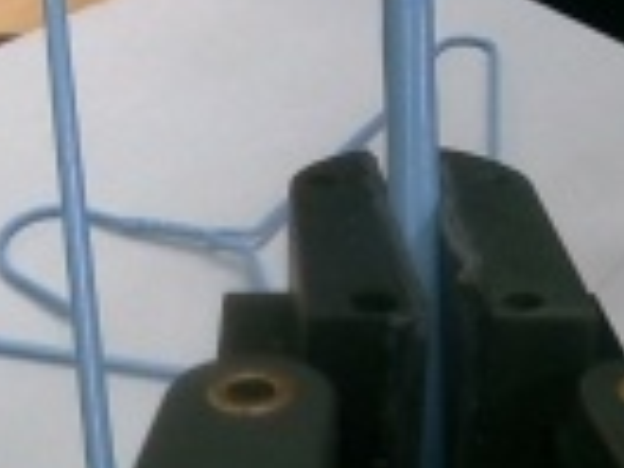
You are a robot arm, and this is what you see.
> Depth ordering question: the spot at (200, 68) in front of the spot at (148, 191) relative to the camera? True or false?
false
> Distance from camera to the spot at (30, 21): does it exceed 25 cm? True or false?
true
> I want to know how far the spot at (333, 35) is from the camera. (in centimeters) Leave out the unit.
55.8
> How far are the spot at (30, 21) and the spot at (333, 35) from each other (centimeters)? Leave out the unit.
16.4
